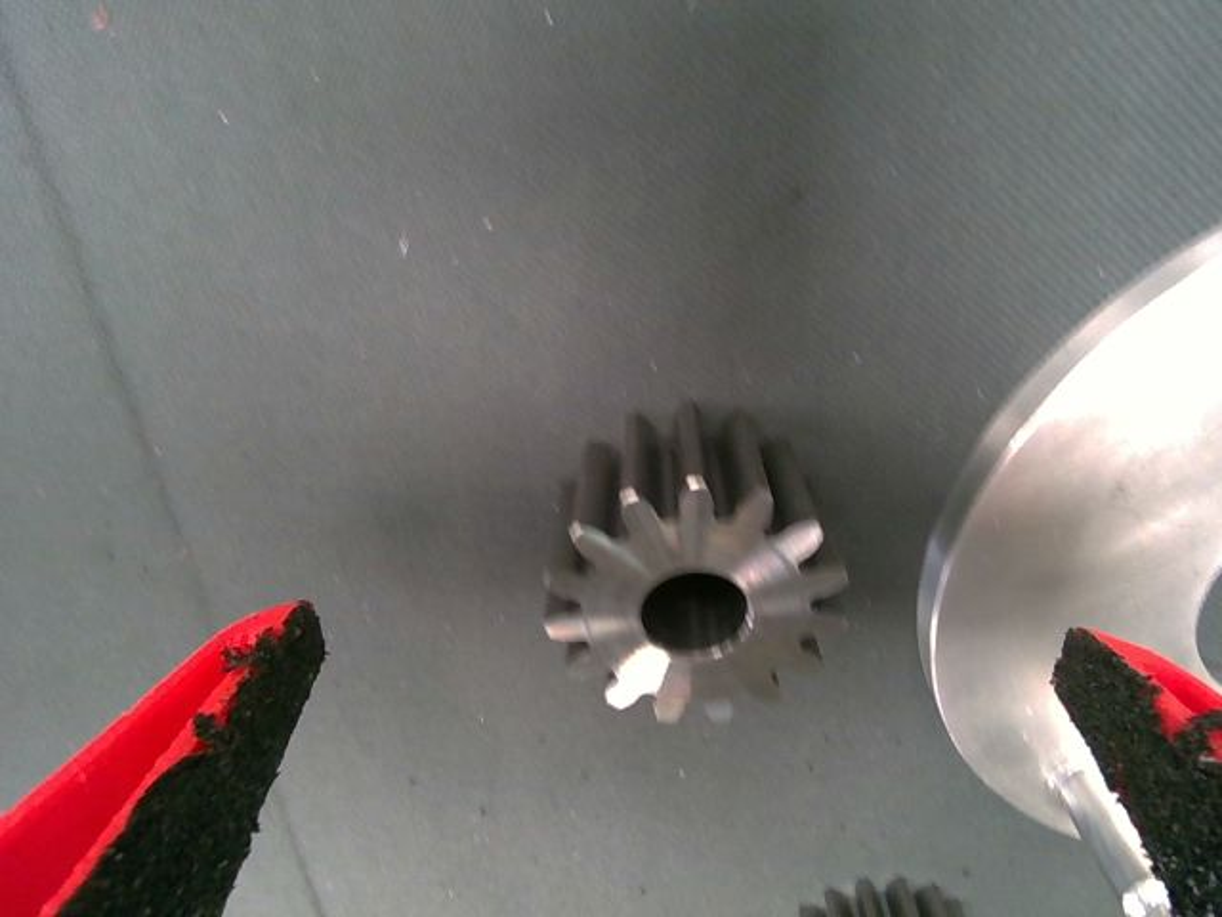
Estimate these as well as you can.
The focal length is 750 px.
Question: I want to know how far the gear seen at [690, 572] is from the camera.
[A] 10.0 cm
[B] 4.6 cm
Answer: A

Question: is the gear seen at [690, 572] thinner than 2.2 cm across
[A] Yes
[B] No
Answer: B

